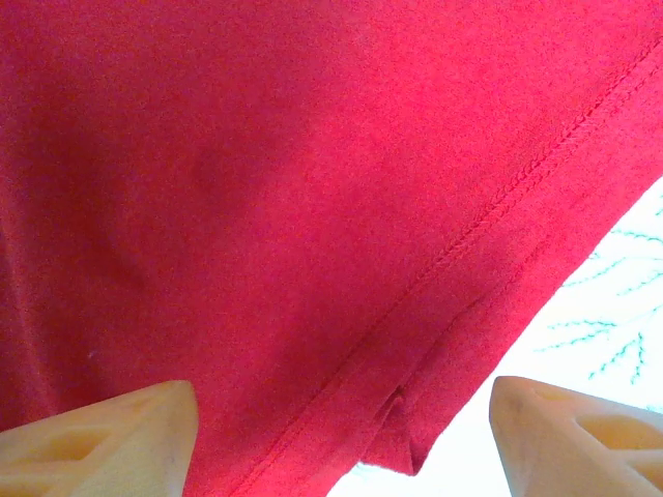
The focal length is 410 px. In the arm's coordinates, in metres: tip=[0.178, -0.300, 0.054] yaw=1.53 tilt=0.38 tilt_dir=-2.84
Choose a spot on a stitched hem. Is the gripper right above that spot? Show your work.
Stitched hem: at (467, 238)
Going straight down, the gripper lands at: (357, 344)
Error right in the image: about 0.034 m
Error up in the image: about 0.033 m
Image right, in the arm's axes = (cos(yaw), sin(yaw)) = (cos(1.53), sin(1.53)) = (0.041, 0.999)
Image up, in the arm's axes = (-sin(yaw), cos(yaw)) = (-0.999, 0.041)
Move = error right * image right + error up * image up = 0.034 * (0.041, 0.999) + 0.033 * (-0.999, 0.041) = (-0.032, 0.035) m
Target = tip + move = (0.178, -0.300) + (-0.032, 0.035) = (0.146, -0.265) m
Length of the move = sqrt((-0.032)^2 + 0.035^2) = 0.047 m
Lined up (within 0.02 m)? 0.047 >= 0.02, so no
